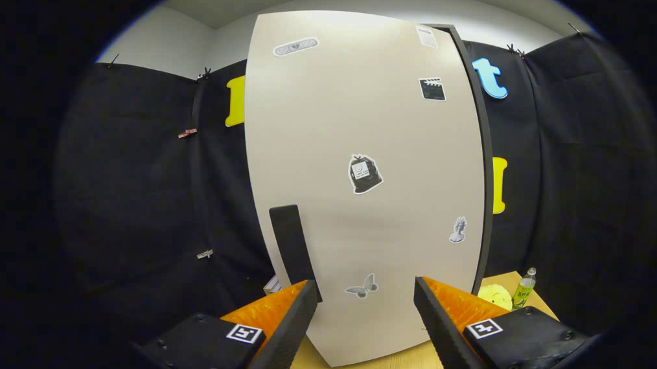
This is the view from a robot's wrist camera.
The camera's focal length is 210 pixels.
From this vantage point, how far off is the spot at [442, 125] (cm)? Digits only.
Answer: 28.4
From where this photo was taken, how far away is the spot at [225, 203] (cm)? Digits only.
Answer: 97.6
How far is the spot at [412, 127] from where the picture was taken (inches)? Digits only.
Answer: 11.2
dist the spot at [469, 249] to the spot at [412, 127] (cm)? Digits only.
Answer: 27.0
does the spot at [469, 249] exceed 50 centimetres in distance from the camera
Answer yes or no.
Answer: No.
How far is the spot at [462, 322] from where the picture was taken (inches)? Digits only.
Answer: 2.6
